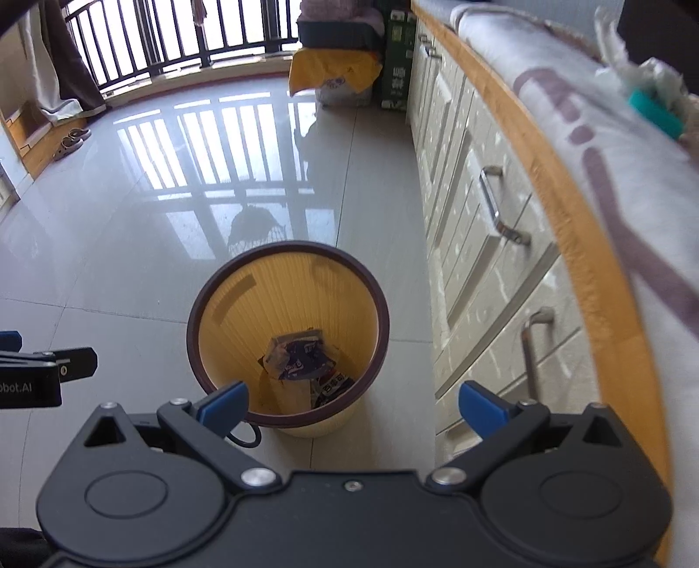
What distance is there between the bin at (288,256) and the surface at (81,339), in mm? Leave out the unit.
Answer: 673
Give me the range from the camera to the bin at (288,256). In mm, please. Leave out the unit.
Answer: 448
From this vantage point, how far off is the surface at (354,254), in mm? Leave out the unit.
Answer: 769
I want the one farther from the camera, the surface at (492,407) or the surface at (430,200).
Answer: surface at (430,200)
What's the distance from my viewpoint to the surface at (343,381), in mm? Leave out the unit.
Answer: 570
